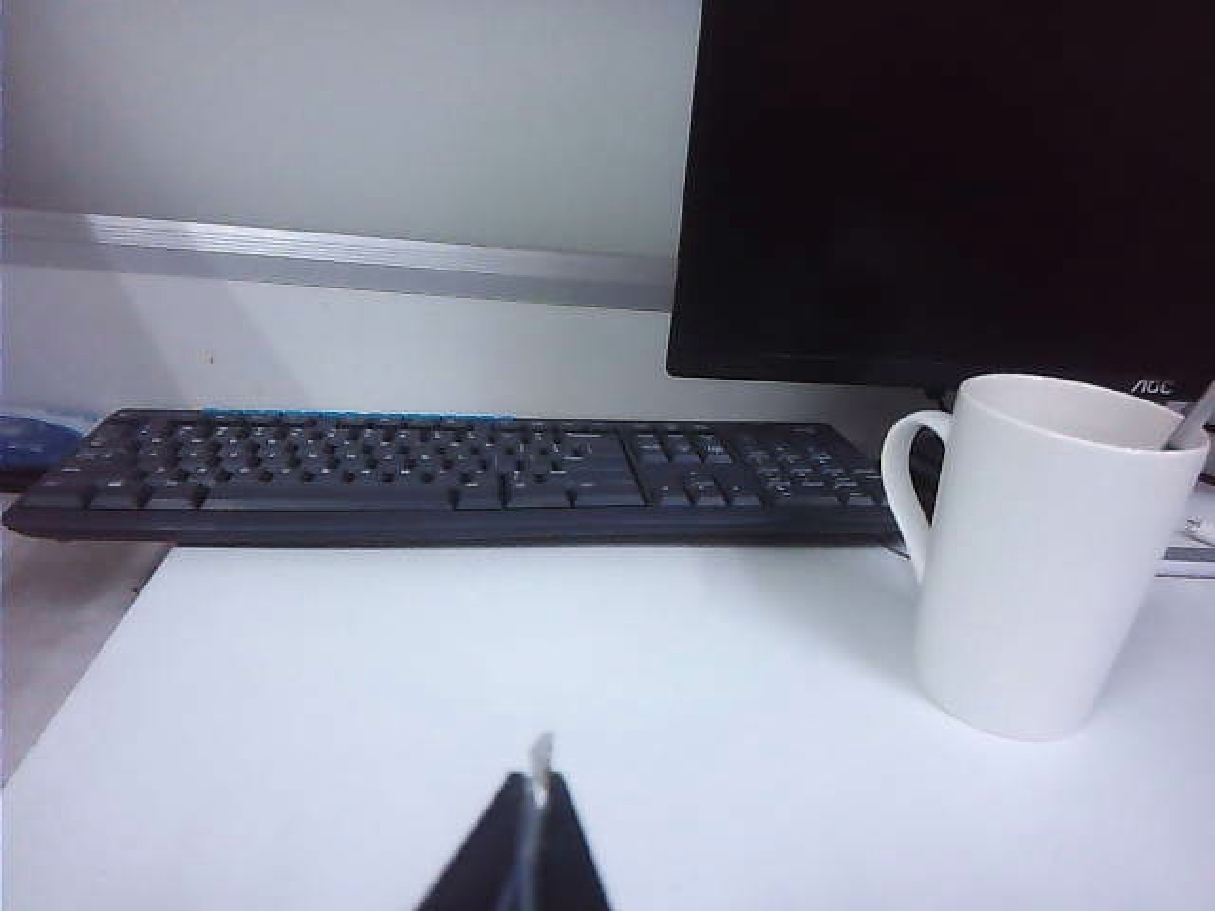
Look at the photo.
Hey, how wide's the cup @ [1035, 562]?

10.4 centimeters.

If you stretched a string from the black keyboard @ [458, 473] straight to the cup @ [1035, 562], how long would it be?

27.1 centimeters.

